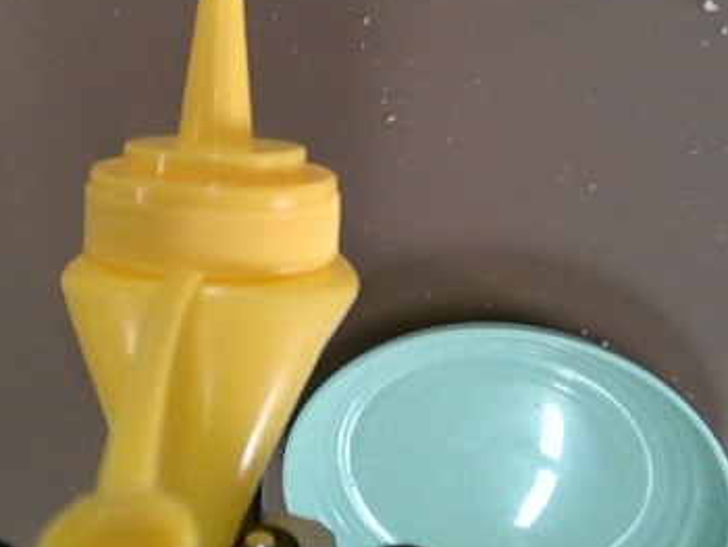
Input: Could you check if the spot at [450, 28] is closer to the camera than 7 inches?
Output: no
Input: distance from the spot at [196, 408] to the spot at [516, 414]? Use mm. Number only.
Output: 278
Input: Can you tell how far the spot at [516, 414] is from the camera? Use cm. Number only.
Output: 38.2
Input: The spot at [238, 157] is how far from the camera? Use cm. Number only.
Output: 12.5
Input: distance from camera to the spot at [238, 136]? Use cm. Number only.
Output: 13.1
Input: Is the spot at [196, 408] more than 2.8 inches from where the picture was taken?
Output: yes
